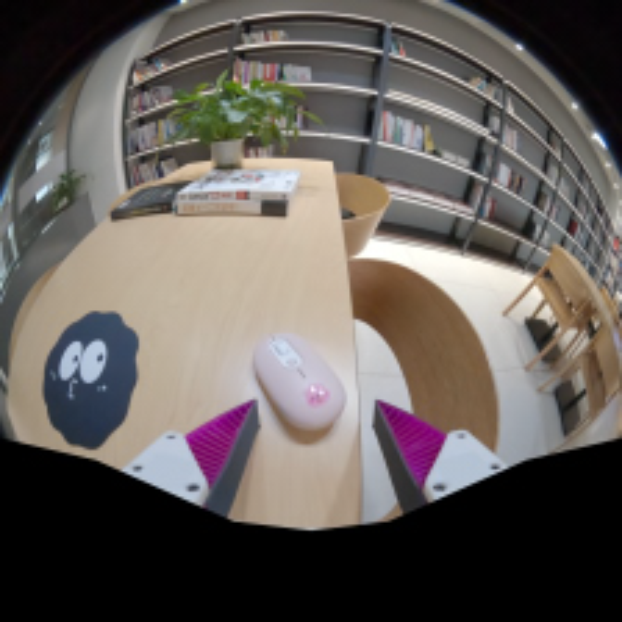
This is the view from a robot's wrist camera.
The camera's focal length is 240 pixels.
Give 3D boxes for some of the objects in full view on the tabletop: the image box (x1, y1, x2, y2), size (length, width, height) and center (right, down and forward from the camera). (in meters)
1. pink computer mouse: [253, 333, 347, 430]; [0.098, 0.054, 0.038]; [-0.013, 0.062, 0.207] m

